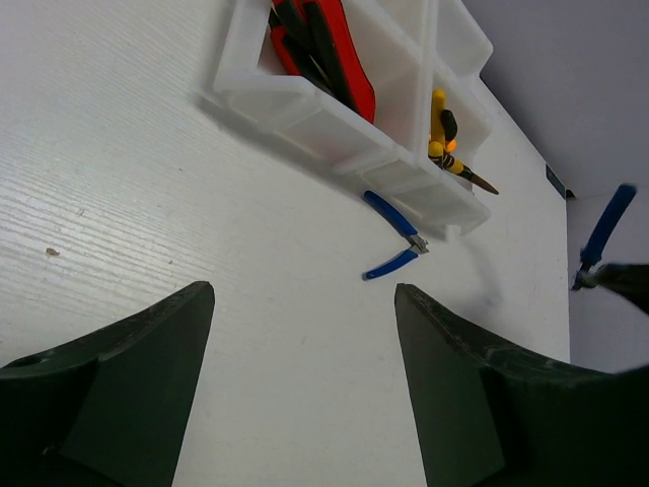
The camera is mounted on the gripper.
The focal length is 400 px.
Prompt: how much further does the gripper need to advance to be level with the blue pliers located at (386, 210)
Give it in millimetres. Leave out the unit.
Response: 224

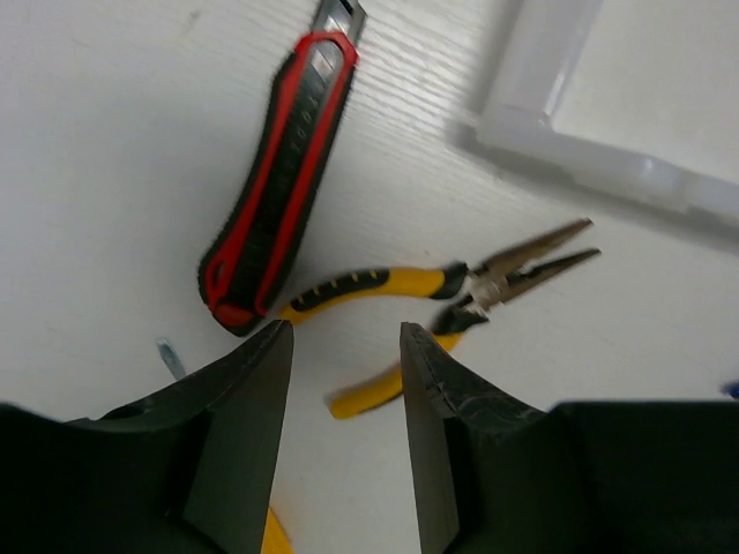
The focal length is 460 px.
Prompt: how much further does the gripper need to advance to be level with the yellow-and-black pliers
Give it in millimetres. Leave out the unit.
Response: 67

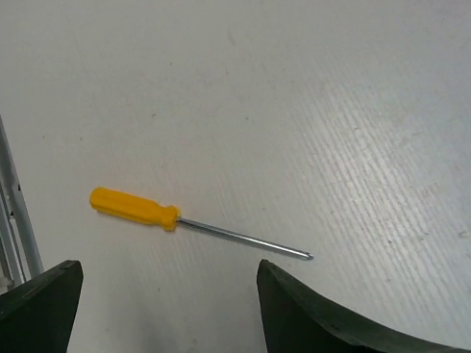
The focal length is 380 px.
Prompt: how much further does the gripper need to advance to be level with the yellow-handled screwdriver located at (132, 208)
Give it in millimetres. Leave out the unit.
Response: 103

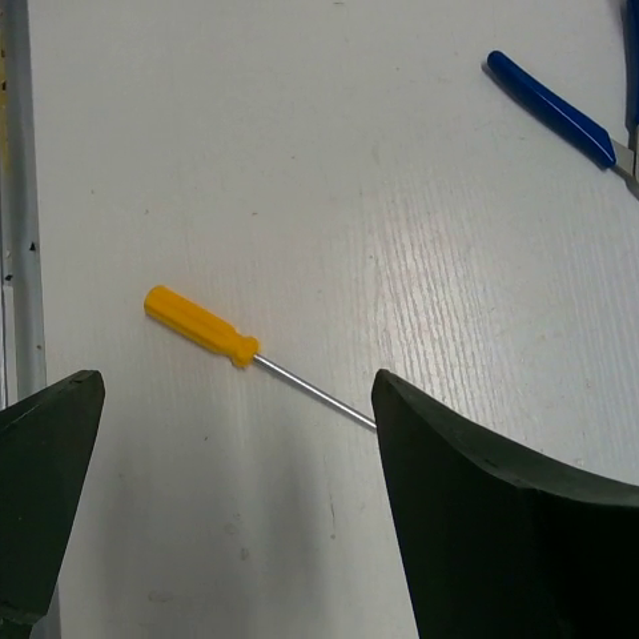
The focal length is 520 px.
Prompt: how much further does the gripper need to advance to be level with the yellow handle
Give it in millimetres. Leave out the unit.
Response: 105

